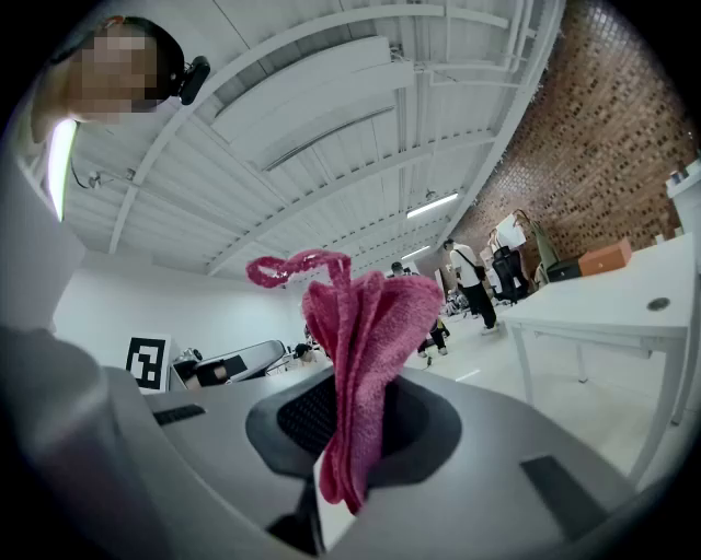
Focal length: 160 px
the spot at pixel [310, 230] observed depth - 3.1 m
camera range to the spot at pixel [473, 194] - 3.0 m
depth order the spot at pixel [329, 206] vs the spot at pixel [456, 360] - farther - The spot at pixel [329, 206]
